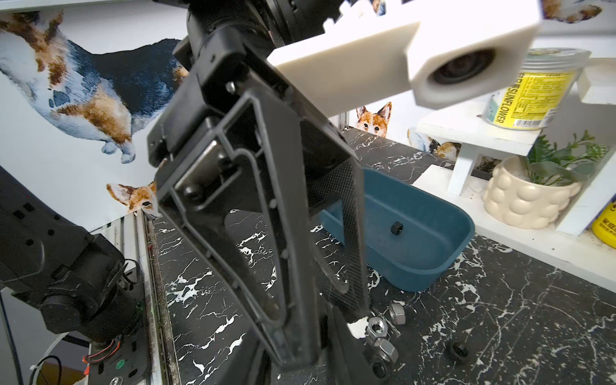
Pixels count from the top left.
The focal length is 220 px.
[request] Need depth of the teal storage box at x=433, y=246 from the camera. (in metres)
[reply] 0.376
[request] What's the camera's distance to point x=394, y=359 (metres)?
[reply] 0.252
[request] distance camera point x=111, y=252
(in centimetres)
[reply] 29.3
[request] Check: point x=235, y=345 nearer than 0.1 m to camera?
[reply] no
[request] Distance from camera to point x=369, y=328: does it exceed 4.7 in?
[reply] yes
